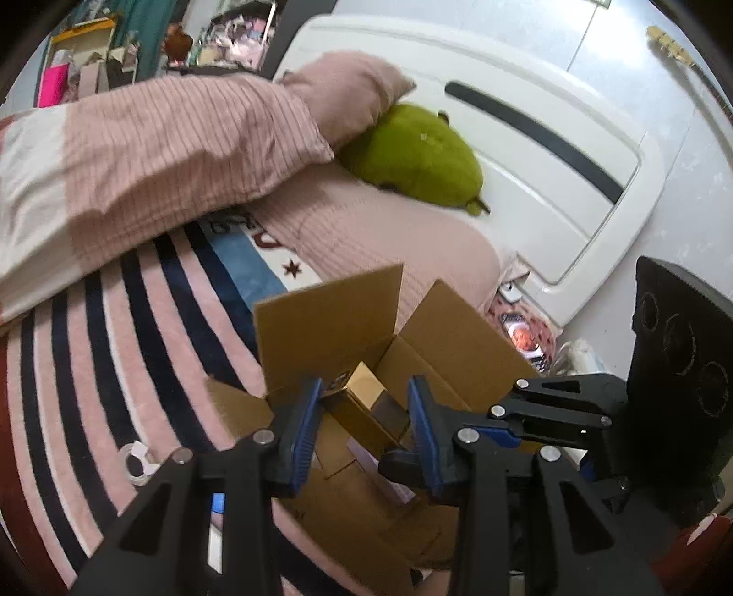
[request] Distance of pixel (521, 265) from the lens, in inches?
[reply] approximately 23.4 in
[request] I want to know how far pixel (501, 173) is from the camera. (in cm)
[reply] approximately 56.6 cm
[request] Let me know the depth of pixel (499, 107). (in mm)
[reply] approximately 505 mm
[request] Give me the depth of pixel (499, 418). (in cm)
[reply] approximately 11.3 cm
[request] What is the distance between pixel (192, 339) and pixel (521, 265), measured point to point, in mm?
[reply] approximately 672 mm
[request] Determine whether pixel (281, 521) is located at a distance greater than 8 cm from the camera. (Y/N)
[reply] Y
